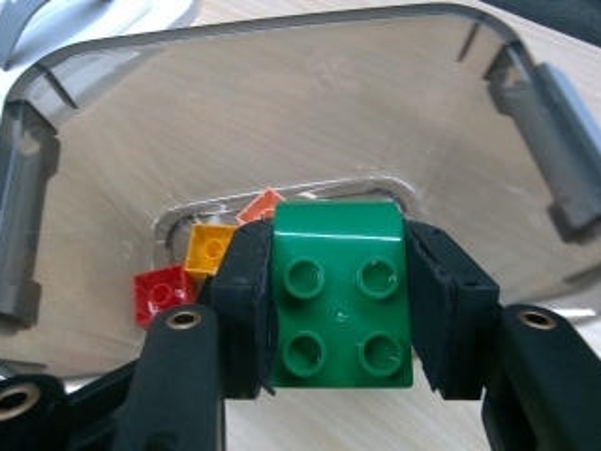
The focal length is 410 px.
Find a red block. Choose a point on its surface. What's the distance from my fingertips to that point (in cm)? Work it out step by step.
Where the fingertips would meet: at (333, 249), depth ≈ 11.2 cm
Red block: at (162, 286), depth ≈ 24.9 cm
Ahead = object depth - fingertip depth = 24.9 - 11.2 = 13.7 cm
Right of the fingertips ≈ -9.4 cm
Down from the fingertips ≈ 3.1 cm
Distance = sqrt(ahead^2 + right^2 + down^2) = sqrt(13.7^2 + (-9.4)^2 + 3.1^2) = 16.9 cm
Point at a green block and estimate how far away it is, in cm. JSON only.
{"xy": [339, 267], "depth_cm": 9.4}
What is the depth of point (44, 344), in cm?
15.8
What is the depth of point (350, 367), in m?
0.090
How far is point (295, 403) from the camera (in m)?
0.241
